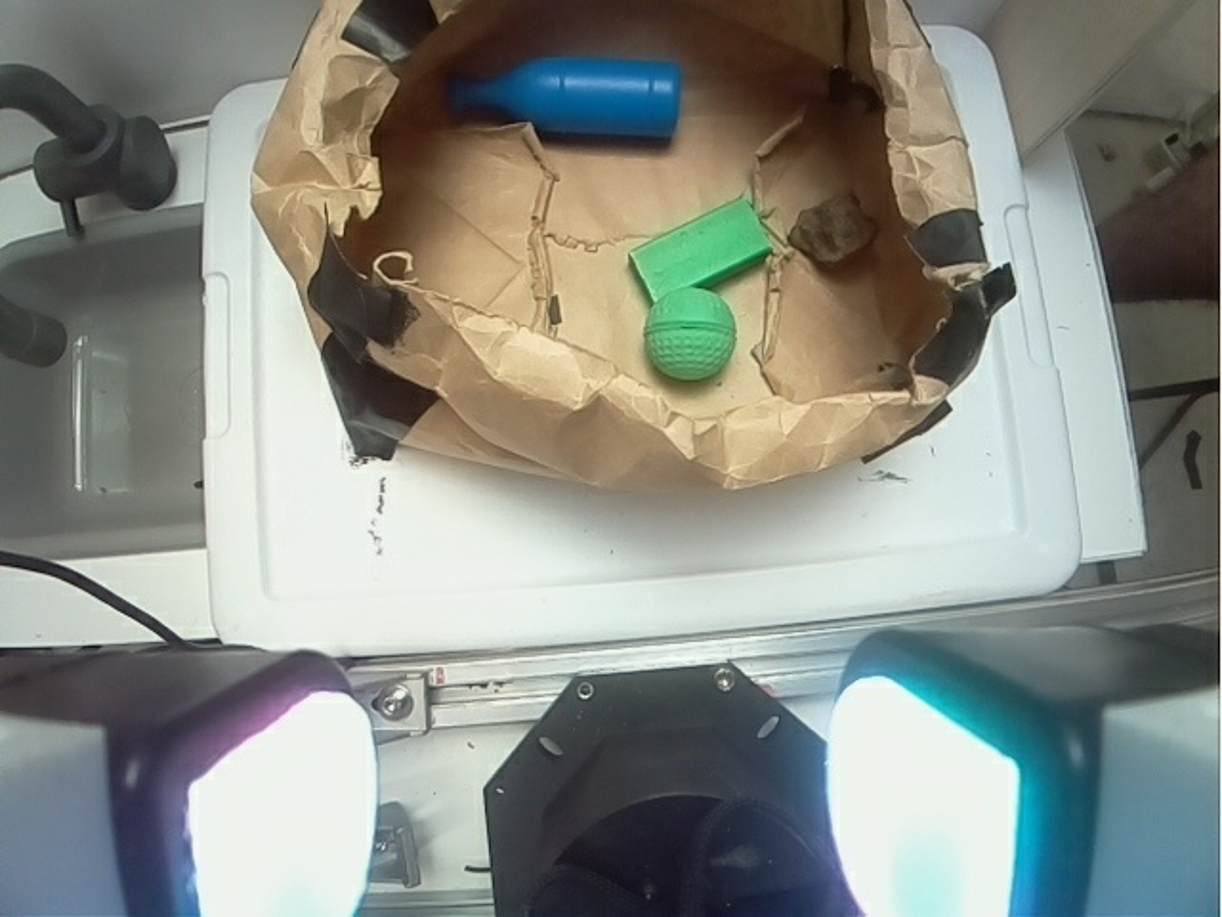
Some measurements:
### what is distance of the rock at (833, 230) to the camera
0.280 meters

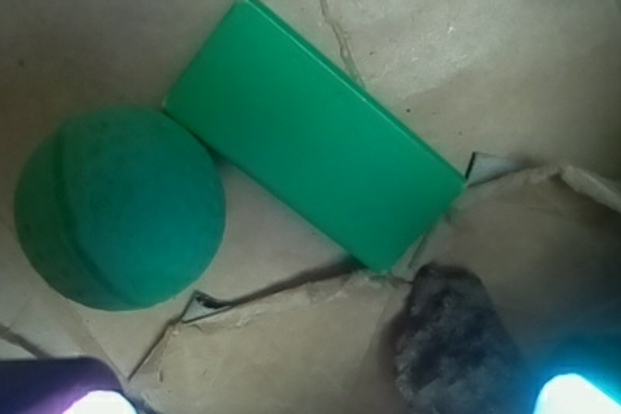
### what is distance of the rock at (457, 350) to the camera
0.121 meters

